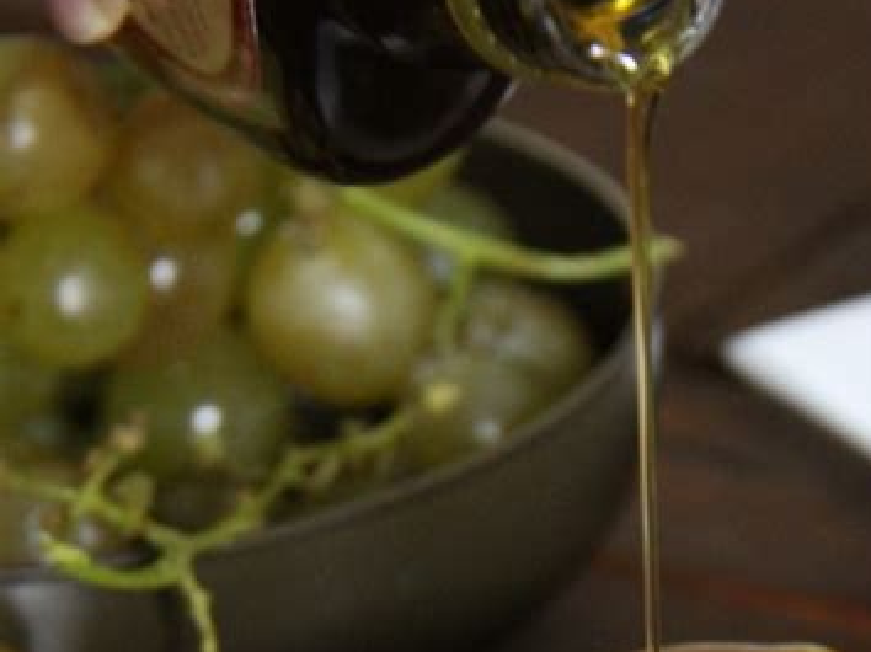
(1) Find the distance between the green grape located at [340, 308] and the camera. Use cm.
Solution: 55.7 centimetres.
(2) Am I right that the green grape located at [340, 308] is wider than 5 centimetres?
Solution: No.
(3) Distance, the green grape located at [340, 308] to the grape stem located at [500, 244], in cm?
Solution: 4.6 centimetres.
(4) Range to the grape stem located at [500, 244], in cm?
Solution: 59.3 centimetres.
